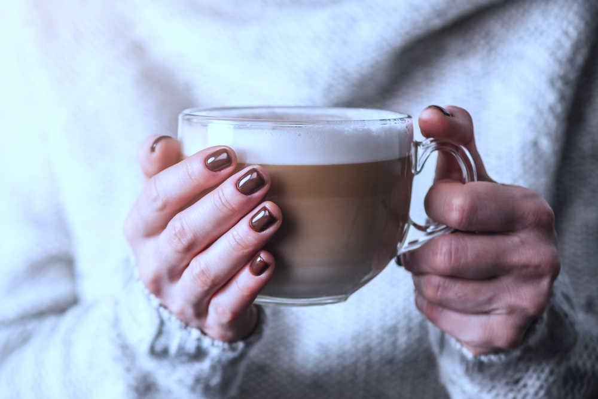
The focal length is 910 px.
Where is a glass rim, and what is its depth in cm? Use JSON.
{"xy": [295, 123], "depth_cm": 39.1}
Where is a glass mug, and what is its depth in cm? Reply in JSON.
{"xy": [329, 190], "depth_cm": 40.3}
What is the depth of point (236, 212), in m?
0.401
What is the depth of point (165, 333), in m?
0.494
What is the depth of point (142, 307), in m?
0.499
